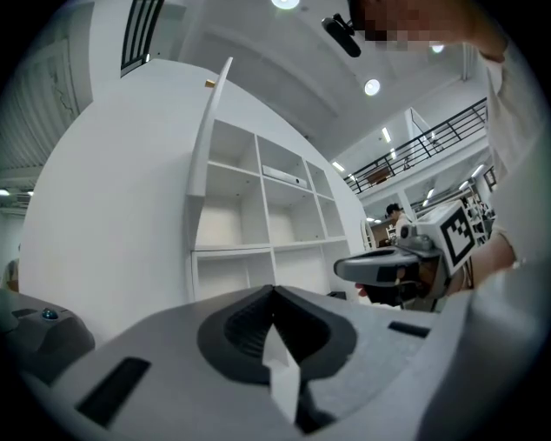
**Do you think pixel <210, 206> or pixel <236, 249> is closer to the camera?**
pixel <236, 249>

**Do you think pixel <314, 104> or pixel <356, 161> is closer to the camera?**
pixel <314, 104>

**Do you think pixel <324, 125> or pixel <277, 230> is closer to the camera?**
pixel <277, 230>

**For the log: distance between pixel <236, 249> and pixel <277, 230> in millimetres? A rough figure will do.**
463 mm

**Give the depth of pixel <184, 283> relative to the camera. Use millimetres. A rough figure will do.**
430 mm

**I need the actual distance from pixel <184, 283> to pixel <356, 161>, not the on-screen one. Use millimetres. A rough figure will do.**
7022 mm

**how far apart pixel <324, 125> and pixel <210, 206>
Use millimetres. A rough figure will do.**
5837 mm

